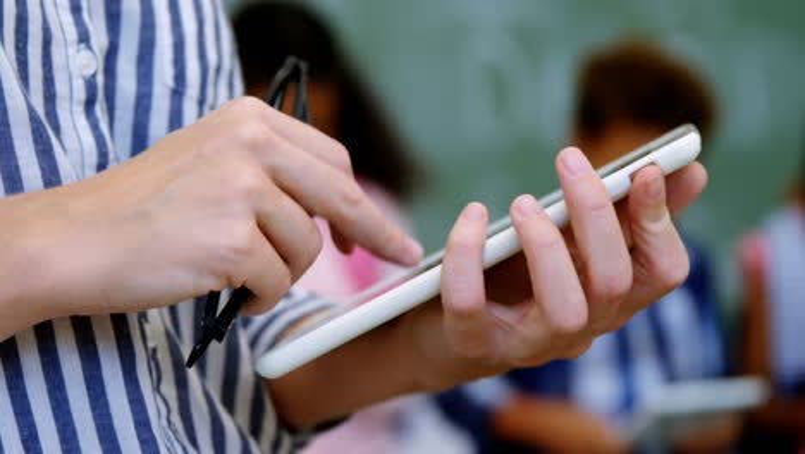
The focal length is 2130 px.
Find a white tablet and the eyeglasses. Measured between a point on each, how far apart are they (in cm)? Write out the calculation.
White tablet: at (429, 269), depth: about 96.5 cm
Eyeglasses: at (243, 294), depth: about 89.9 cm
Difference across the image: about 8.0 cm
Depth difference = 96.5 - 89.9 = 6.6 cm
Straight-line distance = sqrt(difference across the image^2 + depth difference^2) = sqrt(8.0^2 + 6.6^2) = 10.4 cm
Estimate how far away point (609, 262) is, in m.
0.932
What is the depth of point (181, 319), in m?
1.010
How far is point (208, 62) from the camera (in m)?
1.052
